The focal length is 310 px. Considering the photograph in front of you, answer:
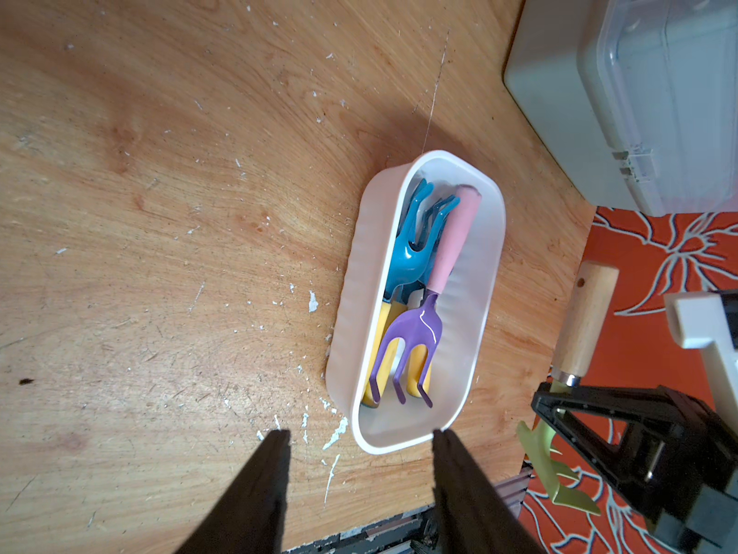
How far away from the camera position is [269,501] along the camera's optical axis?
0.253ft

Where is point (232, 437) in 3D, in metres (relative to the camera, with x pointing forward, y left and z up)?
(0.250, 0.111, -0.122)

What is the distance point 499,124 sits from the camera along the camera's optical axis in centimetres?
40.5

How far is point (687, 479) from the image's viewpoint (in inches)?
8.09

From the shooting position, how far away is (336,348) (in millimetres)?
281

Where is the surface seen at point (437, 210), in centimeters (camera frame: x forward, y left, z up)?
(31.9, -7.0, 6.4)

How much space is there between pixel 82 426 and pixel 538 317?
642 millimetres

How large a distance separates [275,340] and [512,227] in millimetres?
385

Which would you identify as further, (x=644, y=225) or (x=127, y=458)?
(x=644, y=225)

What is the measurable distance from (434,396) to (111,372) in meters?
0.30

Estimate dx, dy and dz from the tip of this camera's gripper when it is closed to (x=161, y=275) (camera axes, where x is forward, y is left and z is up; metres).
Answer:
(0.100, 0.132, 0.049)

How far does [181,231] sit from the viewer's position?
0.20 m

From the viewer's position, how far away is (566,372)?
0.805 feet

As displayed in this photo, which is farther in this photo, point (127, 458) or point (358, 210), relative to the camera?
point (358, 210)

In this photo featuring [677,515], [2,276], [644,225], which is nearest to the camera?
[2,276]

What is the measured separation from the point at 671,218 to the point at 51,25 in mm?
962

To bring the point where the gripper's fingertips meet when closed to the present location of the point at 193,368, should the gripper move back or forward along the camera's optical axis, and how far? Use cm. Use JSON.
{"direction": "forward", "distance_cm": 12.4}

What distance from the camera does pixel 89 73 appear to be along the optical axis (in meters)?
0.16

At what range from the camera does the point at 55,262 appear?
0.16 metres

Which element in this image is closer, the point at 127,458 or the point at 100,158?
the point at 100,158

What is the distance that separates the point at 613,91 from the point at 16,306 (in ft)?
1.68

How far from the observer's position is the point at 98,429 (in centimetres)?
19.1

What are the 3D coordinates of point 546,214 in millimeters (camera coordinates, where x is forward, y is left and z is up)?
(542, -303, 101)

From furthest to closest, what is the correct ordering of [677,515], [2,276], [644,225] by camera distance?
[644,225], [677,515], [2,276]

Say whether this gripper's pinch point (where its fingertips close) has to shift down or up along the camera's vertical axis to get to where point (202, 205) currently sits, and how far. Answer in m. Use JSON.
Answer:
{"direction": "up", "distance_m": 0.093}

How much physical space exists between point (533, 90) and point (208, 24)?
0.36 meters

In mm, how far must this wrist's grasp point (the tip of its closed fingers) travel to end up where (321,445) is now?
248
